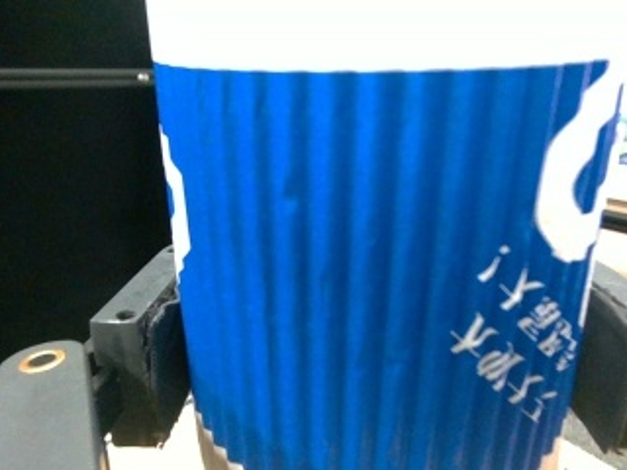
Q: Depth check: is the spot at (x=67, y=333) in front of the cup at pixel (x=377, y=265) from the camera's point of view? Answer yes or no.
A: no
